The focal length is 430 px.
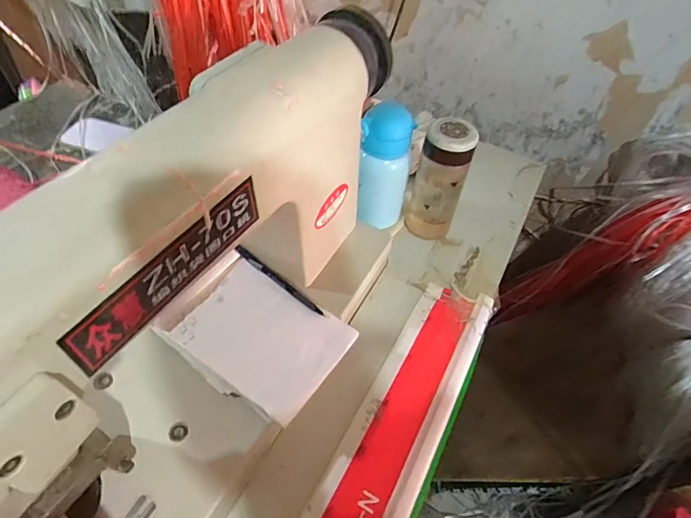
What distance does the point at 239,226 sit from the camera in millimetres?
335

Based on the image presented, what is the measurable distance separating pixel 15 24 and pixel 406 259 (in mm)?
1681

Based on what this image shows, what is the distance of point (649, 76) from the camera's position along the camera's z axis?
71.2 cm

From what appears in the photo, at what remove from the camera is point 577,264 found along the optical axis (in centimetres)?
85.3

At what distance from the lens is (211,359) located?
1.457 feet

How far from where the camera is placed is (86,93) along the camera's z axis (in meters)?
1.346

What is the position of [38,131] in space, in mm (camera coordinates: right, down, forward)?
(-877, -364, 1227)

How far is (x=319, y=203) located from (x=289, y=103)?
0.126m

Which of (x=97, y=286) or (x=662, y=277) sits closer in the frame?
(x=97, y=286)

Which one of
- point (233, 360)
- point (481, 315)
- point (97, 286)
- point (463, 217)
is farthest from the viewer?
point (463, 217)

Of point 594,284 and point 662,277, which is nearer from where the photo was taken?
point 662,277

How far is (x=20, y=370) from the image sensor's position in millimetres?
216

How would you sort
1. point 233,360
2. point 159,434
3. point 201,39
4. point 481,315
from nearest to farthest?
point 159,434, point 233,360, point 481,315, point 201,39

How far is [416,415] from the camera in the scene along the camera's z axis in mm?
463

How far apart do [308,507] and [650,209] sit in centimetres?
74.1

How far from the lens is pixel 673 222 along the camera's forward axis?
0.669 meters

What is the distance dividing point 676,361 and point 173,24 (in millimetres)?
980

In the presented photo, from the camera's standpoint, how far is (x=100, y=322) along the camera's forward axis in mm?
252

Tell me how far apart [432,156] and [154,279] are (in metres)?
0.378

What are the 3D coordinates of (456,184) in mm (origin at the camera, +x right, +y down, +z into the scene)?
(145, -97, 562)

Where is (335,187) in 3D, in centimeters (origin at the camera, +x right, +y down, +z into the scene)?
(-1.1, -7.8, 46.9)

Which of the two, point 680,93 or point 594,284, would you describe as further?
point 594,284

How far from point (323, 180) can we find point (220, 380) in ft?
0.745
